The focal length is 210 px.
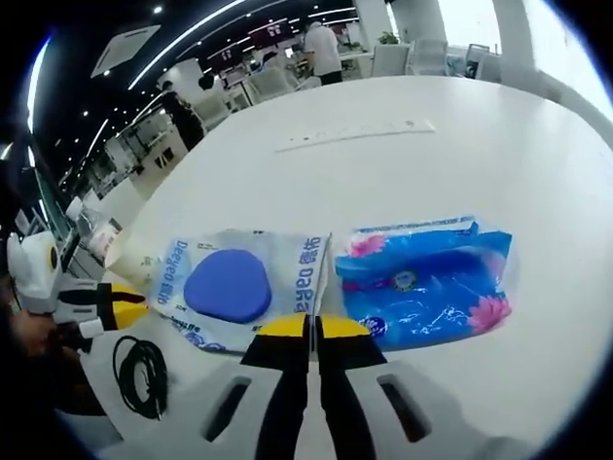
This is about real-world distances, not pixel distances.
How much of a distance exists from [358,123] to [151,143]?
5647 millimetres

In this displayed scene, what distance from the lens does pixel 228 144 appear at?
514mm

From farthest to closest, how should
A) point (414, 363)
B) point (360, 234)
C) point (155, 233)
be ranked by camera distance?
1. point (155, 233)
2. point (360, 234)
3. point (414, 363)

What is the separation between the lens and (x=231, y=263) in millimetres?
198

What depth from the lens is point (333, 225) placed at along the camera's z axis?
0.21m

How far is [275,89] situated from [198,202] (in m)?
2.22

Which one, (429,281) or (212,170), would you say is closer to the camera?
(429,281)

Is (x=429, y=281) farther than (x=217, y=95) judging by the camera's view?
No

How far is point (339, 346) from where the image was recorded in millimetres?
77

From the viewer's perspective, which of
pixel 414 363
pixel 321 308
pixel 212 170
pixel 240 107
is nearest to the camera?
pixel 414 363

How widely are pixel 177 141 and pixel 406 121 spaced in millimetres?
4689

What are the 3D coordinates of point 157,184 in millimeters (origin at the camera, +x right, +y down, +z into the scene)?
(-2959, -888, 3214)

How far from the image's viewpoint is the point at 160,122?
3.64 m

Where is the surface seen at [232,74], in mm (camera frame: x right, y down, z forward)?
(-1250, -2560, 2512)

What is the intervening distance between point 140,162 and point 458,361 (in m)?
6.16

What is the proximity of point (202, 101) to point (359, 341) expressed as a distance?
3136 mm

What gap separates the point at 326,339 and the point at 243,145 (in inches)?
18.99

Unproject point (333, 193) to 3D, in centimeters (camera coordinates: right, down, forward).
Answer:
(3.2, -4.4, 24.1)

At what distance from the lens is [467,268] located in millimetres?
110

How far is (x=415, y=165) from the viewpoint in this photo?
22.8cm

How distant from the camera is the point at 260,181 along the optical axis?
31.3cm

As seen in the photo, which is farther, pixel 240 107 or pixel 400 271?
pixel 240 107

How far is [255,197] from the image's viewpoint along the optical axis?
0.29 m
